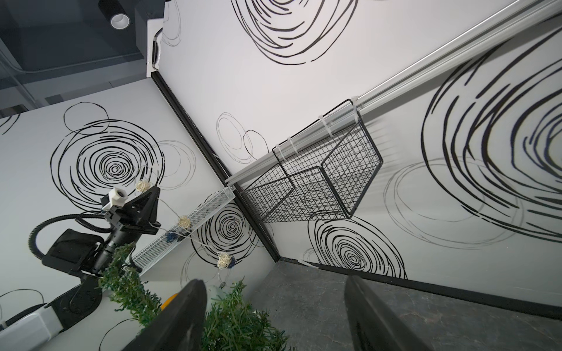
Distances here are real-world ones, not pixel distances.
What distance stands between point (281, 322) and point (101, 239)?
20.68 inches

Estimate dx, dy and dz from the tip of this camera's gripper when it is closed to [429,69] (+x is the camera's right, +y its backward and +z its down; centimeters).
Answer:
(21.0, -17.2, -18.5)

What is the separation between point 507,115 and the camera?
10.29 inches

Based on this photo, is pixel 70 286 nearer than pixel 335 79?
No

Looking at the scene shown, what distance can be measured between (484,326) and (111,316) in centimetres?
94.7

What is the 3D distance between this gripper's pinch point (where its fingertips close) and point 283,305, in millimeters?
663

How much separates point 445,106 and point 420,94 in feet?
0.12

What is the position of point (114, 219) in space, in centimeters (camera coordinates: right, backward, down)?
(-34.6, -42.3, 9.0)

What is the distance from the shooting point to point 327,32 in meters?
0.35

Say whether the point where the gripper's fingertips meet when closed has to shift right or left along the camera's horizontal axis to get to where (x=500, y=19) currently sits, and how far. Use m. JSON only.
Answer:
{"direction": "right", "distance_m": 0.240}

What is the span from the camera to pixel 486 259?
36.4cm

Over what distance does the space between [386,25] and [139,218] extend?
0.58 m

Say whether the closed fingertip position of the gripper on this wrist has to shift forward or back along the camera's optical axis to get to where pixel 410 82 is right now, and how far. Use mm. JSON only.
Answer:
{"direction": "forward", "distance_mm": 188}

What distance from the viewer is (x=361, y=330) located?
80 mm

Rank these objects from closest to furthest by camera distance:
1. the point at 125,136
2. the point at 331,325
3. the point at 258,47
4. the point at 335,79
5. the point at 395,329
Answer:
the point at 395,329
the point at 335,79
the point at 258,47
the point at 331,325
the point at 125,136

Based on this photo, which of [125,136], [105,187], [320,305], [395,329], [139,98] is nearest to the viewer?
[395,329]

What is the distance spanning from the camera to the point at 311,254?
0.78 metres

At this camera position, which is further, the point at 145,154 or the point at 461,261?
the point at 145,154

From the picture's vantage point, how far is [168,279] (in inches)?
28.57

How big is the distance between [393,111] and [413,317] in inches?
15.57

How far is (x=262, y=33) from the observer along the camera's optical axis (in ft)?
1.41

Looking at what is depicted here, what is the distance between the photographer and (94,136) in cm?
69.4

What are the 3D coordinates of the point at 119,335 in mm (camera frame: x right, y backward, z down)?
(-496, -626, 480)

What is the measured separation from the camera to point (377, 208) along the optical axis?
47.8 cm

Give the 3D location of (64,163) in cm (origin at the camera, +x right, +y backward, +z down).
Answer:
(-68.5, -63.8, -3.4)

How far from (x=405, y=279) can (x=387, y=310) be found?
57.2 cm

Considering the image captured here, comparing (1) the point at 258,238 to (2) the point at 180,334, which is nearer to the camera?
(2) the point at 180,334
